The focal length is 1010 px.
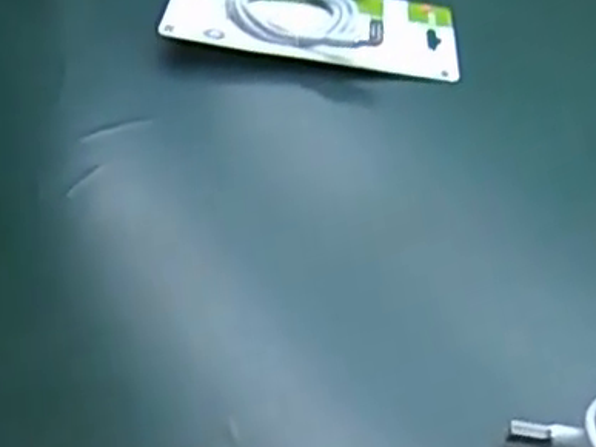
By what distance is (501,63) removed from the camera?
2.053 feet

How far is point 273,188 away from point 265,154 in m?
0.028

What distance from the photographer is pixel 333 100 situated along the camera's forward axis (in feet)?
1.936

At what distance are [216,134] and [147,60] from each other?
62mm

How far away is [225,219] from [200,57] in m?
0.122

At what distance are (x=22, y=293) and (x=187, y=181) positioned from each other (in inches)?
6.45

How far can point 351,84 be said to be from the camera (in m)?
0.587

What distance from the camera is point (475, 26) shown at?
25.33 inches

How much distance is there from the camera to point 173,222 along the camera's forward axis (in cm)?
68.0

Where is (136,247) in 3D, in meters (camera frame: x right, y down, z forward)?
(-0.113, 0.017, 0.697)

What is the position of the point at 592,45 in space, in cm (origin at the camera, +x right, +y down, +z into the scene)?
(18.4, -11.3, 64.9)

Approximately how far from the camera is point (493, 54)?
630 mm

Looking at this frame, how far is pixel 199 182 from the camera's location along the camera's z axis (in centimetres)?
64.8

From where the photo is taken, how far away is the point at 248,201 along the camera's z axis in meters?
0.651

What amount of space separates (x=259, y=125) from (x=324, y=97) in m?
0.043

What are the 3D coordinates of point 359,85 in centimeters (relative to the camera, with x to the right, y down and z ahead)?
(3.5, -8.0, 58.7)

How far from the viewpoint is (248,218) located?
0.662 m

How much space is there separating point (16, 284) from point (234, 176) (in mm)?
190
